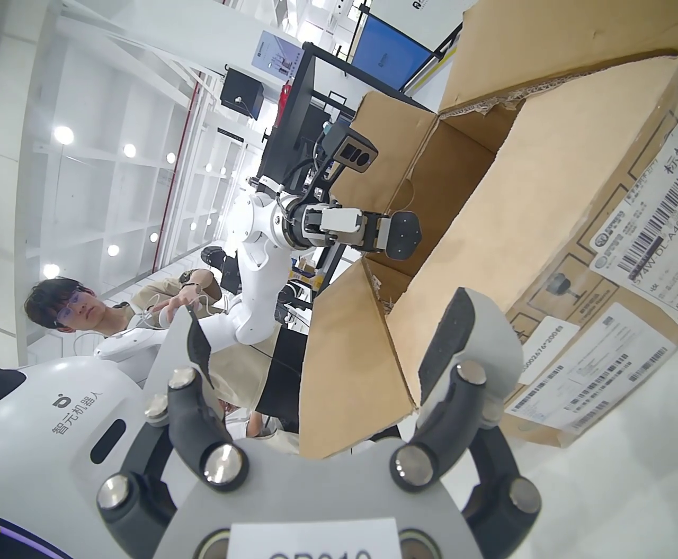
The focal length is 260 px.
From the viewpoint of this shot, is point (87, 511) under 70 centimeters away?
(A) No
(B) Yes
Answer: (B) Yes
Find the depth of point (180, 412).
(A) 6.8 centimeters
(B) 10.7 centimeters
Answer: (A) 6.8 centimeters
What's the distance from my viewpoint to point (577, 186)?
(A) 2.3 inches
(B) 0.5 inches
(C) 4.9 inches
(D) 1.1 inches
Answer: (C) 4.9 inches
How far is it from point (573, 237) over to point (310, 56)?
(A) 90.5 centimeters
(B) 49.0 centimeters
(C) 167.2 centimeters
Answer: (A) 90.5 centimeters
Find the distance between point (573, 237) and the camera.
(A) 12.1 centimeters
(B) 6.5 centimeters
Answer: (A) 12.1 centimeters
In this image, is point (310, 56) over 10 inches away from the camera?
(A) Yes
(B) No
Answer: (A) Yes
